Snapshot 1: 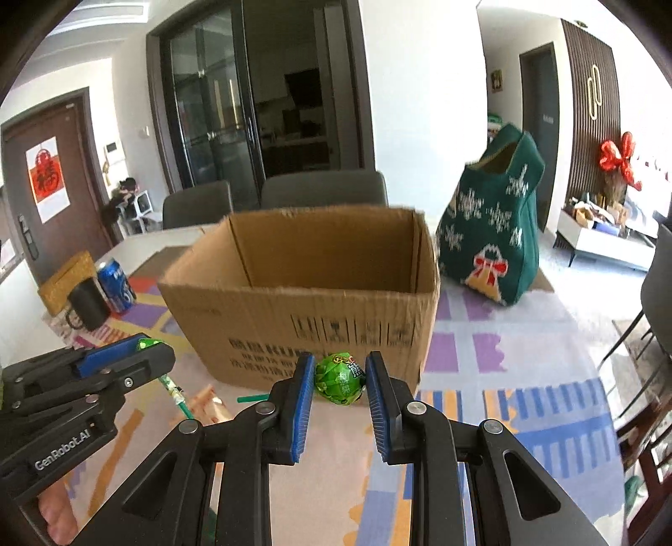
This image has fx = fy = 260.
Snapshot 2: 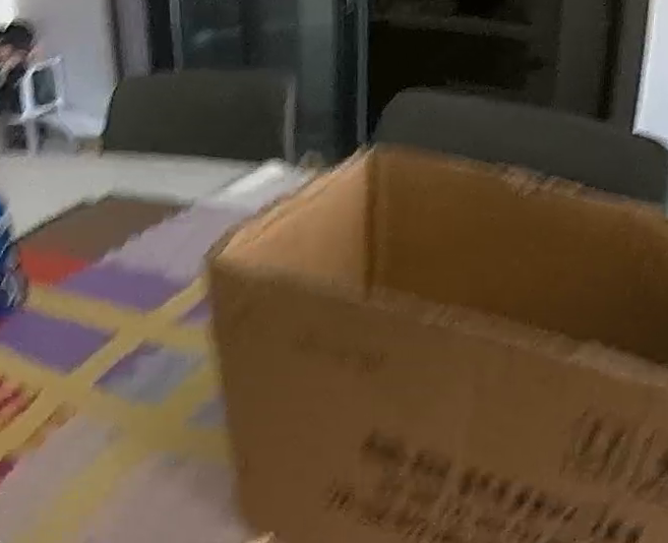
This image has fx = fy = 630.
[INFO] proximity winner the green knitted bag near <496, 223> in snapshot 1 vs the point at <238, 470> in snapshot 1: the point at <238, 470> in snapshot 1
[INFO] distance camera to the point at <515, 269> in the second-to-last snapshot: 11.3 inches
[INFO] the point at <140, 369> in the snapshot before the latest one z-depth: 4.1 inches
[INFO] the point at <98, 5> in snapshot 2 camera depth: 73.3 inches
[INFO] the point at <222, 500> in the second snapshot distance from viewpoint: 12.1 inches
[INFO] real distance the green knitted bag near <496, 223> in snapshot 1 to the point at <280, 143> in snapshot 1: 139.1 inches
